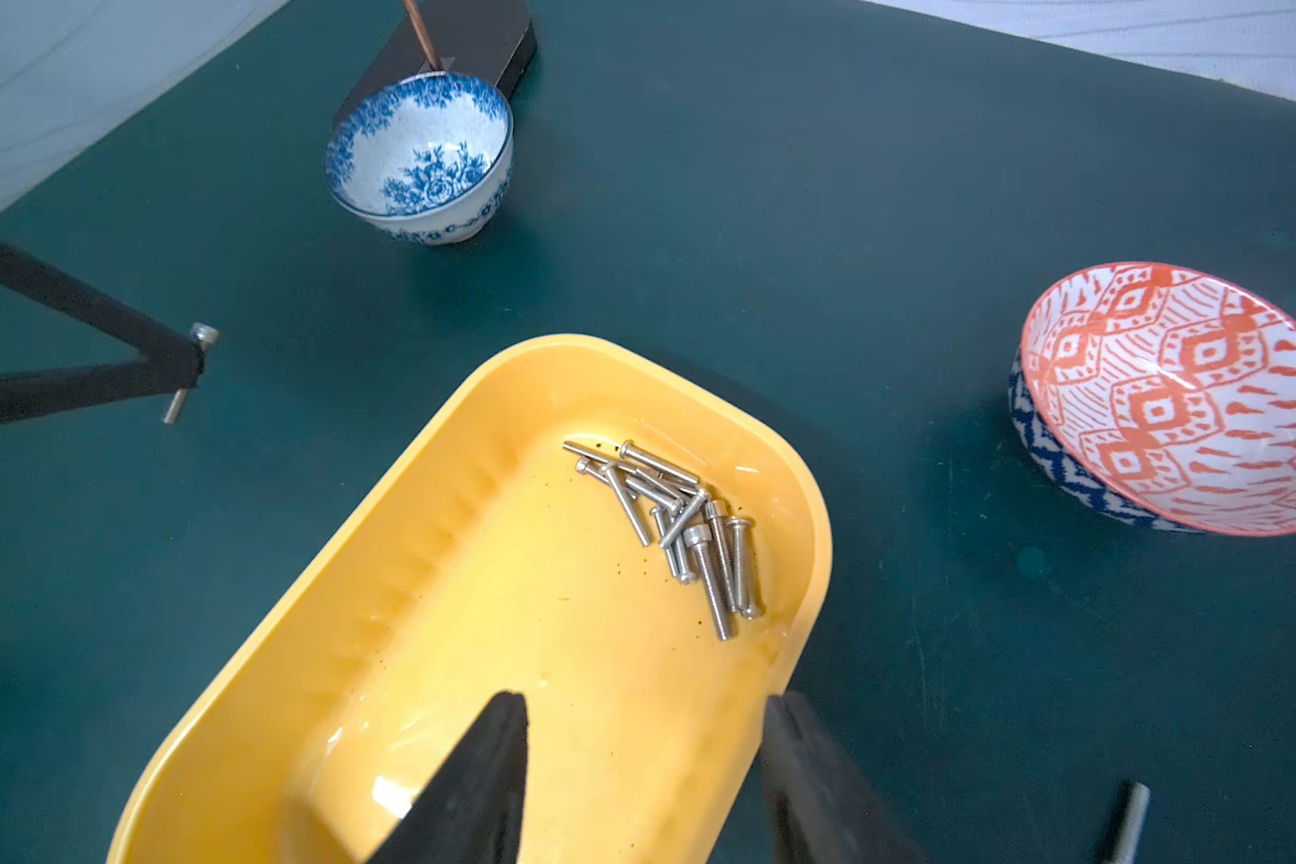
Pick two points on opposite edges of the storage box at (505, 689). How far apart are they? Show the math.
True size ≈ 17.2 cm
Endpoints: (289, 589), (736, 796)
Size in pixels = √((736 − 289)² + (796 − 589)²) = 493 px
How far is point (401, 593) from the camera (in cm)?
23.6
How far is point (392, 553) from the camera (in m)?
0.221
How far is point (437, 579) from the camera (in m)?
0.249
